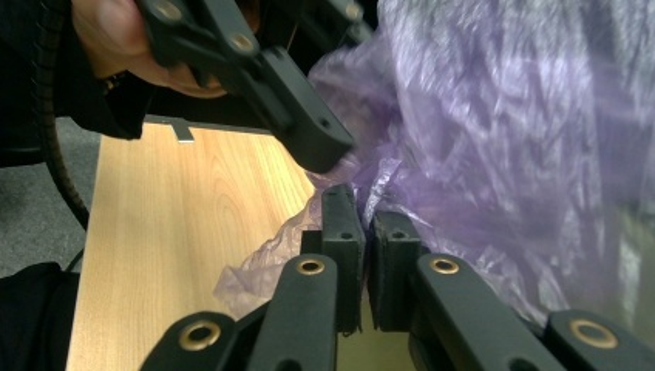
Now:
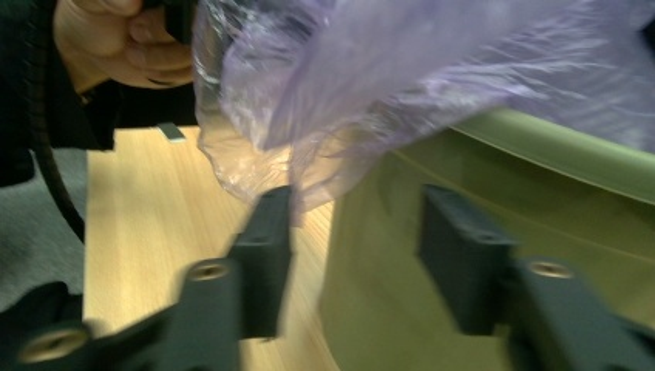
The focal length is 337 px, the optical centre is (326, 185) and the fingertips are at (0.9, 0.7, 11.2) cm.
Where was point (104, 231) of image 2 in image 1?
[105, 227]
